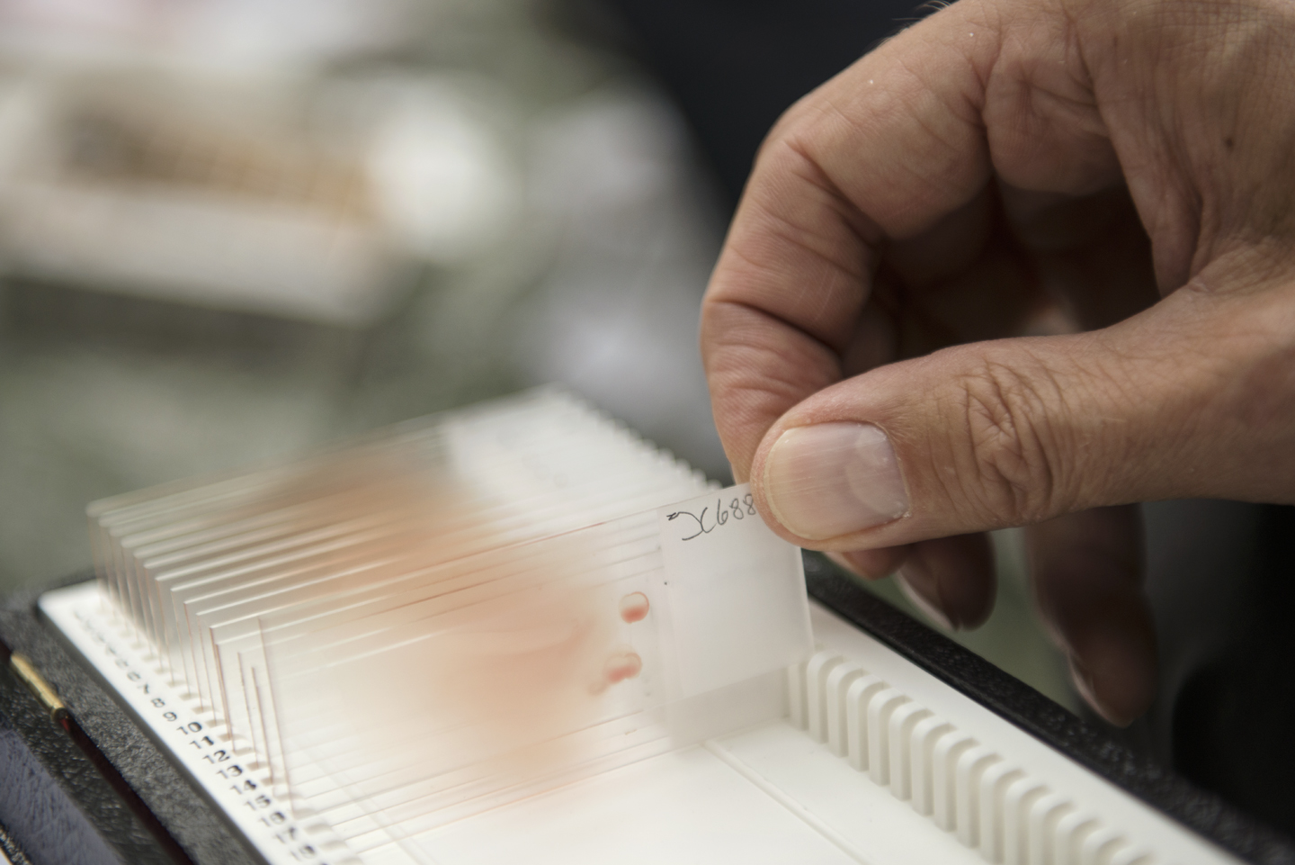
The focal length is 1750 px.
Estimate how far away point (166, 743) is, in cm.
20.2
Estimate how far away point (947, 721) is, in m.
0.200
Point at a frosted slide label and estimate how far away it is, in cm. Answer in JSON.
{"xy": [728, 593], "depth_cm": 21.3}
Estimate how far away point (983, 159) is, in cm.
24.6
